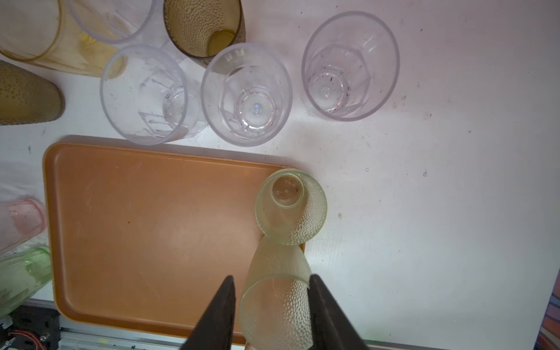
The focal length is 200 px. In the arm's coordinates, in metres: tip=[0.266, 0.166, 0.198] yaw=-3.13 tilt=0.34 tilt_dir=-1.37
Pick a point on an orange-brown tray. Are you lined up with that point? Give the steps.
Orange-brown tray: at (154, 230)
Going straight down, the gripper lands at: (275, 194)
Offset right in the image ≈ -0.180 m
Offset up in the image ≈ -0.052 m
Image right, in the arm's axes = (cos(yaw), sin(yaw)) = (cos(-3.13), sin(-3.13)) = (-1.000, -0.012)
Image up, in the arm's axes = (-sin(yaw), cos(yaw)) = (0.012, -1.000)
Move = offset right × image right + offset up × image up = -0.180 × (-1.000, -0.012) + (-0.052) × (0.012, -1.000) = (0.179, 0.054) m
New position = tip + move = (0.266, 0.166) + (0.179, 0.054) = (0.445, 0.220) m
Distance to move = √(0.179² + 0.054²) = 0.187 m
Lined up (within 0.02 m)? 0.187 ≥ 0.02, so no
